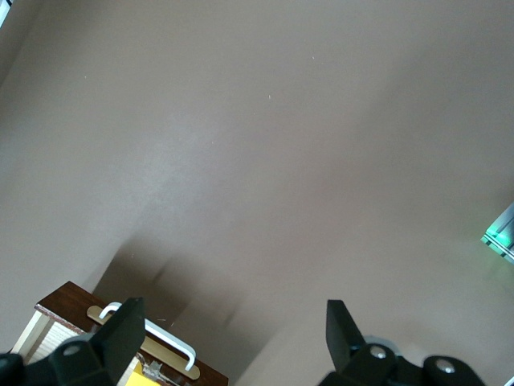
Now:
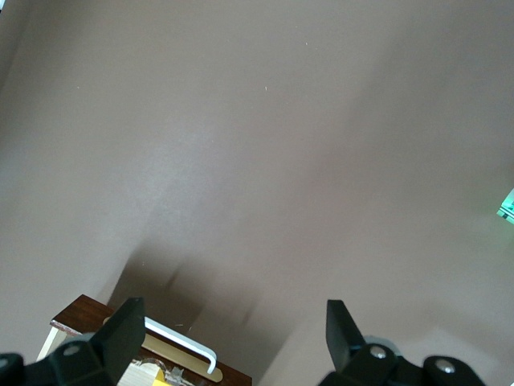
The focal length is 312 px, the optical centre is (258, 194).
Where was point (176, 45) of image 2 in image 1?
[186, 40]
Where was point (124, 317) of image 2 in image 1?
on the gripper
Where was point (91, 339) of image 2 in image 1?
on the gripper
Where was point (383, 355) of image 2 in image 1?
on the gripper
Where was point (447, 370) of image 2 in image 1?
on the gripper
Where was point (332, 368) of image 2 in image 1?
on the gripper
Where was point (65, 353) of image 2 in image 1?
on the gripper
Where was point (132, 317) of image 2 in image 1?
on the gripper
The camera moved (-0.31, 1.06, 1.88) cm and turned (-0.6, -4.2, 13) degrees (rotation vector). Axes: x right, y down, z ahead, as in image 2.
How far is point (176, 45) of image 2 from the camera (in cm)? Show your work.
Match in image 1: (186, 40)
Lens distortion: small
Without the rotation = (186, 40) rotated by (0.6, 4.2, -13) degrees = (177, 56)
Shift in y = 56 - 45 = 11 px
Pixels from centre = 56 - 194 = -138 px
Depth = (focal length · move down - pixels from centre · move ahead) / shift = (312 · 1.06 - (-138) · 1.88) / 11 = (330.72 - (-259.44)) / 11 = 590.16 / 11 = 53.7 cm
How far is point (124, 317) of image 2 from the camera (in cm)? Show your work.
Match in image 1: it moves with the camera, so can't triangulate
Depth ≈ 12.9 cm
